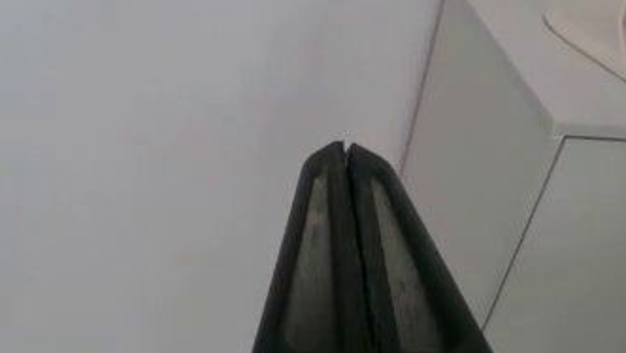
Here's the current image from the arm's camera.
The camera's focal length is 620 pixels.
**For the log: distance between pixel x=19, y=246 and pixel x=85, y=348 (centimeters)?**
approx 17 cm

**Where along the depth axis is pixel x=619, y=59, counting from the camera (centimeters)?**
Approximately 37 cm.

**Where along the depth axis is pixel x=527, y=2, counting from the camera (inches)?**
It's roughly 19 in from the lens.

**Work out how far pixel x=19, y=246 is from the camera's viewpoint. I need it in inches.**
It's roughly 25 in from the lens.

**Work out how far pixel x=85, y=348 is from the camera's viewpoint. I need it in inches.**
28 in or so.

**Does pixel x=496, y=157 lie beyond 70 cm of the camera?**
No

